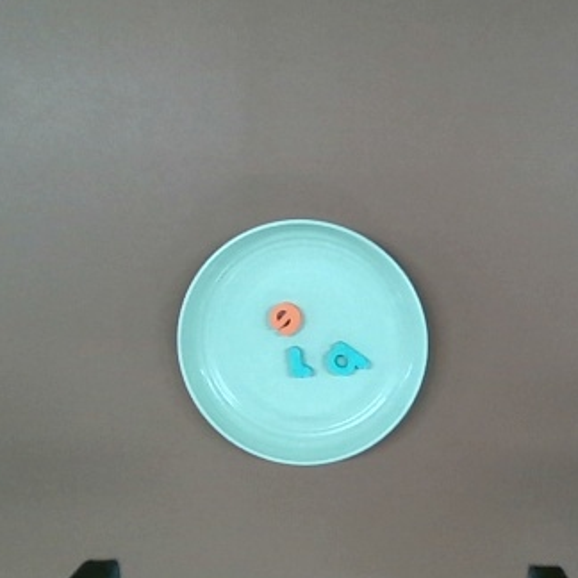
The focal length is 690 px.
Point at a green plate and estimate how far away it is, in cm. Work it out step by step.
Pixel: (229, 407)
Opposite edges: (177, 342), (429, 342)
Apparent span = 429 - 177 = 252 px
Physical span ≈ 20.0 cm
Distance = focal length × physical span / apparent span = 690 × 20.0 / 252 = 54.8 cm
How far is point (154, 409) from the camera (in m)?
0.584
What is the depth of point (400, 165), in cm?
54.6
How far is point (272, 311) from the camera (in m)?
0.559
